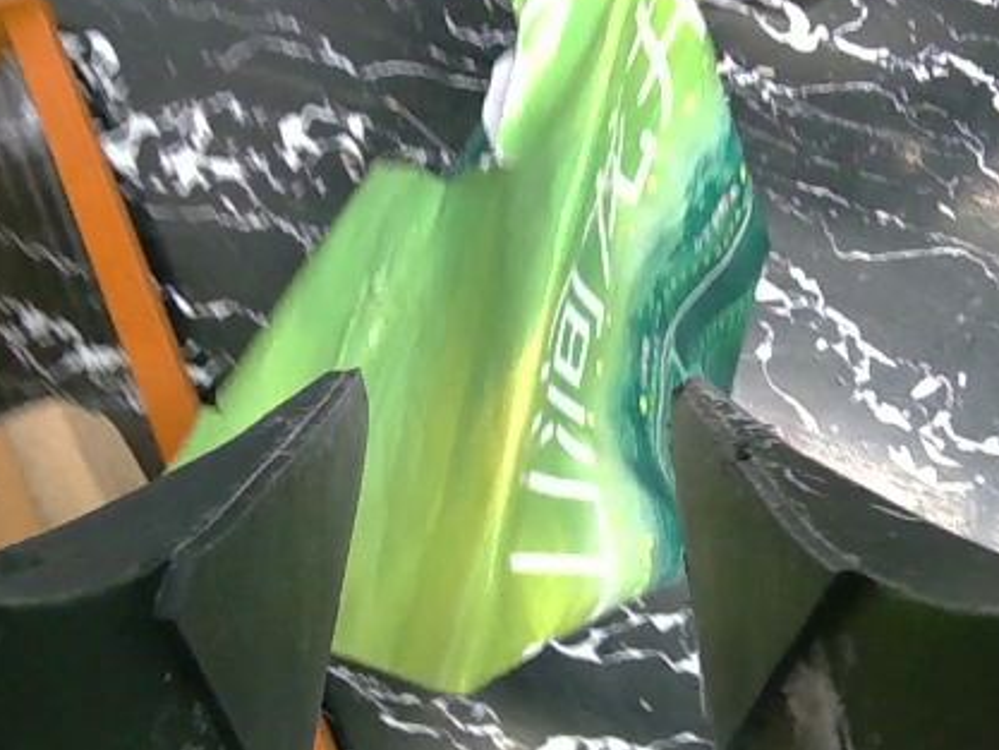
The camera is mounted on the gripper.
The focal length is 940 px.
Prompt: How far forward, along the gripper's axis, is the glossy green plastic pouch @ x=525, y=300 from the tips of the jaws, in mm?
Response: 50

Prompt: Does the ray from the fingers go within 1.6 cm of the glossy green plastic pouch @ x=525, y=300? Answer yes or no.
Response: No.

